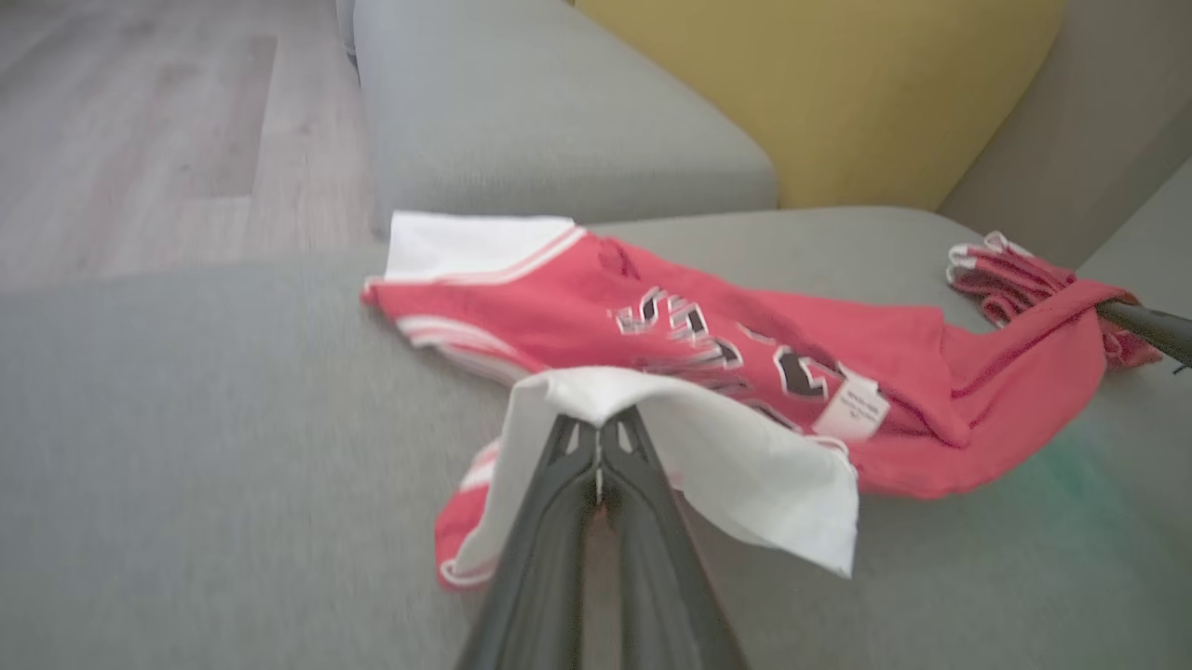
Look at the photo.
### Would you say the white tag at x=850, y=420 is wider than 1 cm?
Yep.

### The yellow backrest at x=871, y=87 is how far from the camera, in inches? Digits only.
23.9

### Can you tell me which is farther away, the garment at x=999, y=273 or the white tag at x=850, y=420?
garment

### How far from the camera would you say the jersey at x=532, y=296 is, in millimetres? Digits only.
257

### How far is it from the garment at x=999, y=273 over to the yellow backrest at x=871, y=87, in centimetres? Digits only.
37.4

